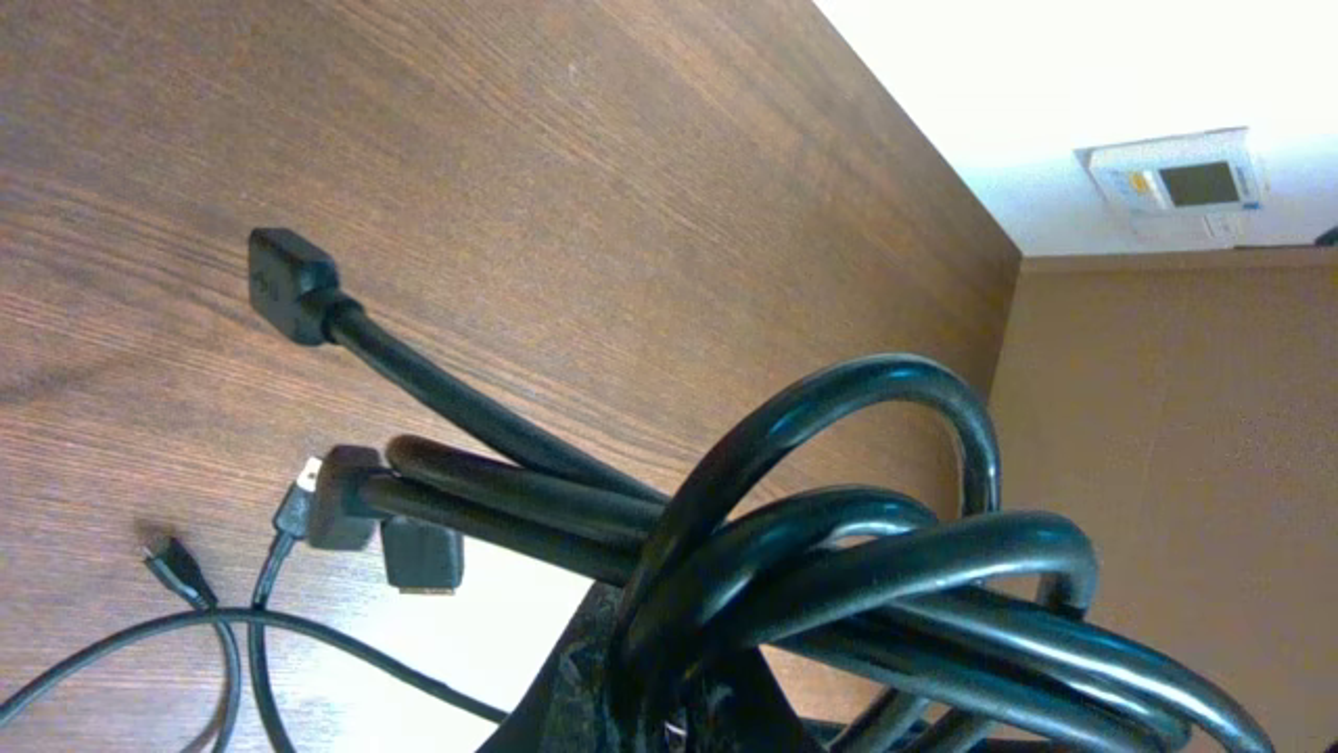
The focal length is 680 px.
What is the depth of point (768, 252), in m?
0.578
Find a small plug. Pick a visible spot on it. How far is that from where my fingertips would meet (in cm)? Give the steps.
Where the fingertips would meet: at (663, 618), depth ≈ 9.5 cm
Small plug: at (170, 561), depth ≈ 31.6 cm
Ahead = object depth - fingertip depth = 31.6 - 9.5 = 22.1 cm
Right of the fingertips ≈ -23.4 cm
Down from the fingertips ≈ 5.3 cm
Distance = √(ahead² + right² + down²) = √(22.1² + (-23.4)² + 5.3²) = 32.6 cm
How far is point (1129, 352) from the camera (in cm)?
81.0
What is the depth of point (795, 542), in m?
0.076
